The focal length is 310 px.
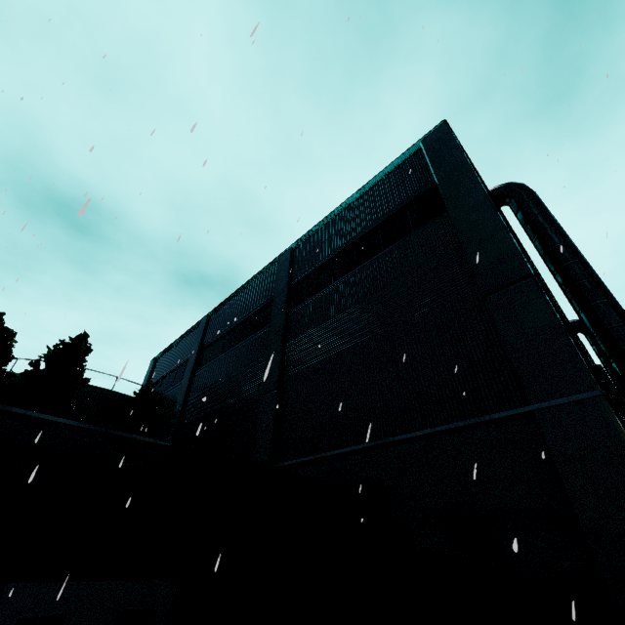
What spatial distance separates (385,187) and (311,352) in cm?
692

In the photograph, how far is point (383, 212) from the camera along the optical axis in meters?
11.4

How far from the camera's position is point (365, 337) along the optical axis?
917 centimetres

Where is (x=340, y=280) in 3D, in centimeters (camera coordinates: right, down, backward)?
(102, -116, -1142)

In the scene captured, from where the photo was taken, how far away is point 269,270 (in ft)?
54.4

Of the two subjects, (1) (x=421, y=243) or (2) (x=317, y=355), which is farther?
(2) (x=317, y=355)

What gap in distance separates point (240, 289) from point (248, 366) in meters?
5.98

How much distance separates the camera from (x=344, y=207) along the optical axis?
1362 centimetres

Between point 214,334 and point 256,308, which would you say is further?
point 214,334

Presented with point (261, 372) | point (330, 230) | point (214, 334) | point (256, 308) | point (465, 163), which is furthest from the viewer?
point (214, 334)

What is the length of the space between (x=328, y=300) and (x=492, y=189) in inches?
354

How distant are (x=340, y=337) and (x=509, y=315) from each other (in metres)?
4.88

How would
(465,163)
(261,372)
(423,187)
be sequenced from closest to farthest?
(465,163)
(423,187)
(261,372)

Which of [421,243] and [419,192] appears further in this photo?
[419,192]

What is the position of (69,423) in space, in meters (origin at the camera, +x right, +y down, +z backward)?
(-4.96, 2.27, -6.39)

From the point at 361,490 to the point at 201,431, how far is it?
9.22m

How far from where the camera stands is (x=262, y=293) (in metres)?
15.9

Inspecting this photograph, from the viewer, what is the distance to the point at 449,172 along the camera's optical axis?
9.47 m

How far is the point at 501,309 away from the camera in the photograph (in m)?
6.42

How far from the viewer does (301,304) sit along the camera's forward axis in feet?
41.5

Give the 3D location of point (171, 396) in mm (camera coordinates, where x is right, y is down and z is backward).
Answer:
(-8410, 5035, -18625)

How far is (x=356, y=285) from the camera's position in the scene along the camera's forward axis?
10.6 m

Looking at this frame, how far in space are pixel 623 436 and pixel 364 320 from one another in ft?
19.8
